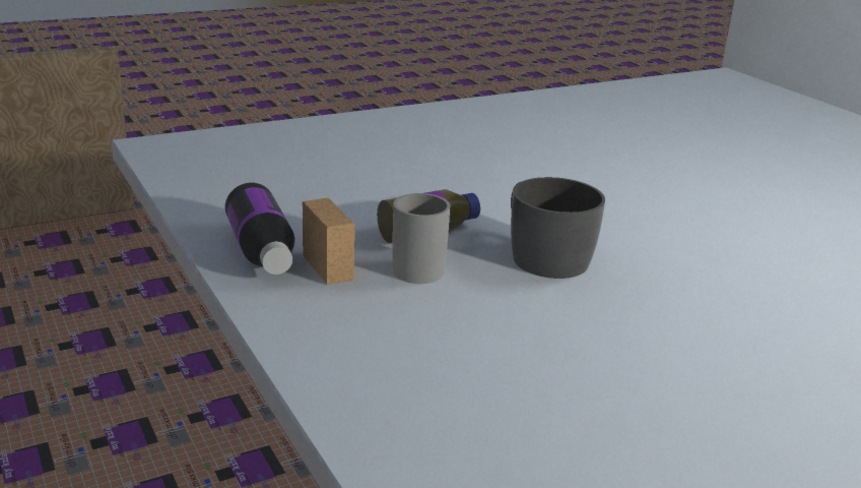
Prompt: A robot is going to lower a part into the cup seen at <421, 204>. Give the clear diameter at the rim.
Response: 2.0 inches

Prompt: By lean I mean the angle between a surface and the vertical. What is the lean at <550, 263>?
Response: 9 degrees

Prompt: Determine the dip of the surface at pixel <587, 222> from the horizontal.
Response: 89 degrees

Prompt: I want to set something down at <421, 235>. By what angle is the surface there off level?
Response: 89 degrees

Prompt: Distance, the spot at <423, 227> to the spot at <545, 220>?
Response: 4.9 inches

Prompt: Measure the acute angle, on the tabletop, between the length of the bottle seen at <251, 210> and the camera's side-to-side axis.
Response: 69 degrees

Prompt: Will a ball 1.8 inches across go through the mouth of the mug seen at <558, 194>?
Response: yes

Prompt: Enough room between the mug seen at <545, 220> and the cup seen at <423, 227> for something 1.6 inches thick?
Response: yes

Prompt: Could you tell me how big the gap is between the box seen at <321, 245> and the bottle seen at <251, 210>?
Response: 0.5 inches

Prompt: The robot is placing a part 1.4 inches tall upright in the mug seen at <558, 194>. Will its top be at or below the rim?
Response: yes

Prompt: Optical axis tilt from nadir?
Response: 64 degrees

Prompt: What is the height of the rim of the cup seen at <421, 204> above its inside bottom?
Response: 2.9 inches

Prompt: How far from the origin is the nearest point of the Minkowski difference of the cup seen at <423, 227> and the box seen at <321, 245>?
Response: 1.6 inches

